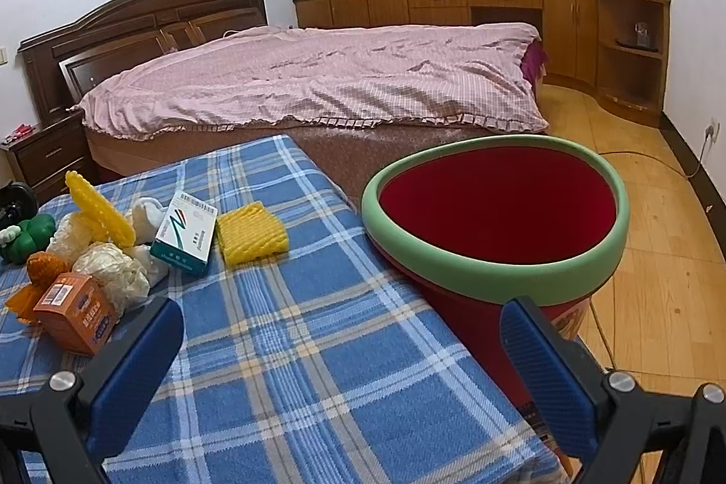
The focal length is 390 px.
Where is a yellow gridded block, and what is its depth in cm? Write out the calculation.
Location: (250, 234)
Opposite edges: (219, 243), (282, 223)
Span in the image = sqrt((282 - 219)^2 + (243 - 223)^2) = 66 px
True span: about 5.9 cm
Distance from the camera = focal length * true span / span in the image = 390 * 5.9 / 66 = 34.9 cm
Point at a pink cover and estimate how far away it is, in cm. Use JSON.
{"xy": [312, 89], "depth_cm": 102.6}
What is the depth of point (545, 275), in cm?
22.0
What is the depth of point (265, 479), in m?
0.151
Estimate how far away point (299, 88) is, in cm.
106.5
